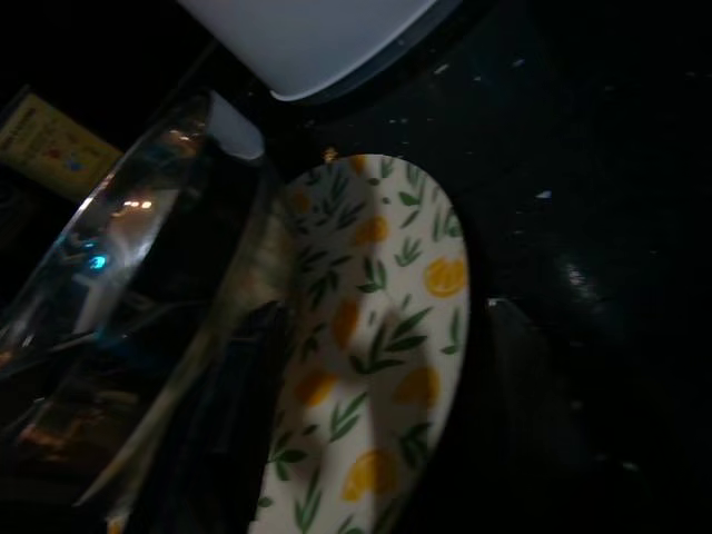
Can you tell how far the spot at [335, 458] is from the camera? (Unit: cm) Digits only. 12.5
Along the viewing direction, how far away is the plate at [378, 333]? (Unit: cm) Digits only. 13.9
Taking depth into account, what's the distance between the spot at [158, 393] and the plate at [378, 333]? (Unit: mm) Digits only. 63
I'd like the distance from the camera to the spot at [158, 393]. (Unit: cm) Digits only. 11.0
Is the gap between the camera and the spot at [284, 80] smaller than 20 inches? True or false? True
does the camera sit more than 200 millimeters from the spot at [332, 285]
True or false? False
